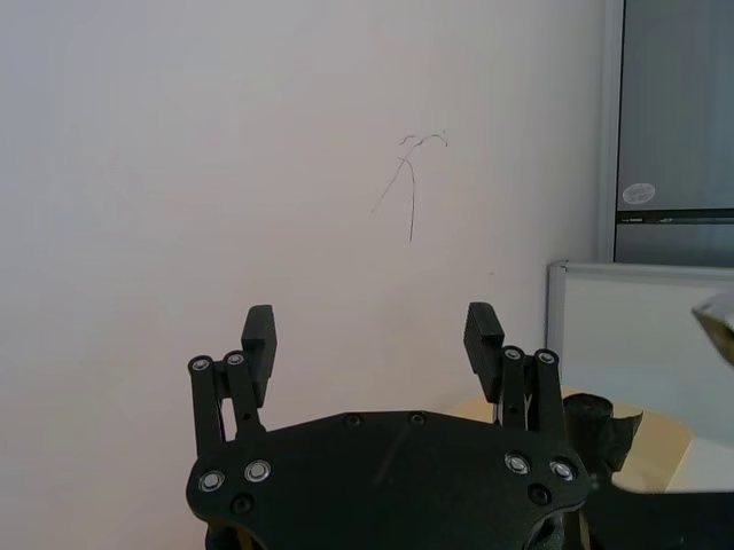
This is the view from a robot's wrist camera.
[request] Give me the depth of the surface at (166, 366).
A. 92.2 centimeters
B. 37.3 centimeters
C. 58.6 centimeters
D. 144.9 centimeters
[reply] B
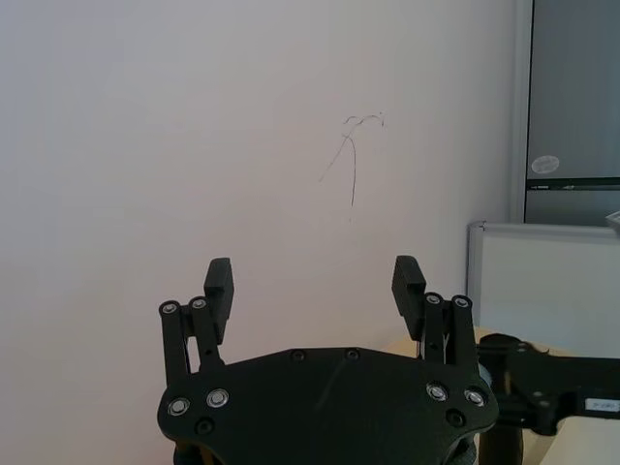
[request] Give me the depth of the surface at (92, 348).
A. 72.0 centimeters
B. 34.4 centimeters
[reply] B
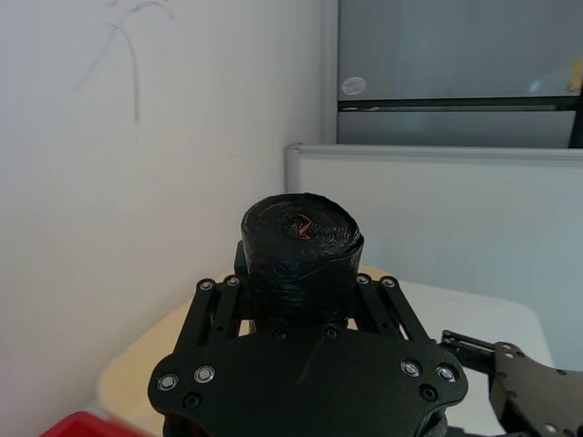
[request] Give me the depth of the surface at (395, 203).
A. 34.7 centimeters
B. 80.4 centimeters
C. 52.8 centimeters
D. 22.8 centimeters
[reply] B
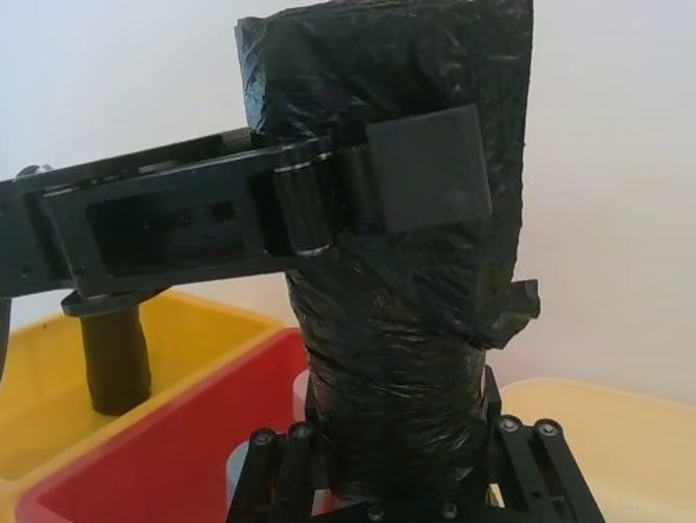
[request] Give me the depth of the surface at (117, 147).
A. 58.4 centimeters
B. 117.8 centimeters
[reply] A
